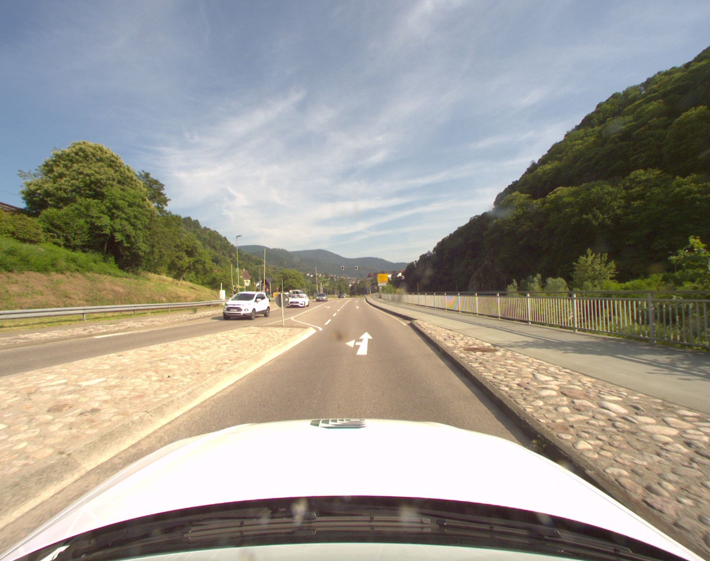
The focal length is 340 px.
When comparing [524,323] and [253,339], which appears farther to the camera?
[524,323]

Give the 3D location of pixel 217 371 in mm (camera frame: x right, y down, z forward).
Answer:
(-2372, 1547, 5578)

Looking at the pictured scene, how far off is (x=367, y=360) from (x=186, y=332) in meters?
8.30

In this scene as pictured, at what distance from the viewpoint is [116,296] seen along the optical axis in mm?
32507

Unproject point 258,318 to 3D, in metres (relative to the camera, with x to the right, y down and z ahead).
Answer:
(-5.84, 2.25, 19.66)

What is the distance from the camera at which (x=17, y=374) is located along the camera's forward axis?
16.2 ft

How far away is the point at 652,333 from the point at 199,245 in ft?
196

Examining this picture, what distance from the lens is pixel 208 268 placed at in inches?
2203

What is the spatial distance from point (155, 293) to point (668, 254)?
43.6 metres

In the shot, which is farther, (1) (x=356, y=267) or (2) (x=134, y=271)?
(1) (x=356, y=267)

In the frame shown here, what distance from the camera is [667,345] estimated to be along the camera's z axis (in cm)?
765

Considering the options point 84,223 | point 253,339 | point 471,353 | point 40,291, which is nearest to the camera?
point 471,353

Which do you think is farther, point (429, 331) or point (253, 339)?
point (429, 331)

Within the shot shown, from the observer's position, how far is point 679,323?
8066 mm

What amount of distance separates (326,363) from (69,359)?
5.71 metres

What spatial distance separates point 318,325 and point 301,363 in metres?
8.52

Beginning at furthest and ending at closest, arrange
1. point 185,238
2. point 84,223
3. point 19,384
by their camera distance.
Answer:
point 185,238
point 84,223
point 19,384

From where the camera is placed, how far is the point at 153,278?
4300 centimetres

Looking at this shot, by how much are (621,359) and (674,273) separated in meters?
2.61

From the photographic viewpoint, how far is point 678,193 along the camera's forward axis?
82.8m

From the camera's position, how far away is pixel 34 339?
954 centimetres

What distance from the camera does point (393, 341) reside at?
34.3ft

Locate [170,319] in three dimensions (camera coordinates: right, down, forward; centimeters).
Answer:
(-1000, 209, 1737)
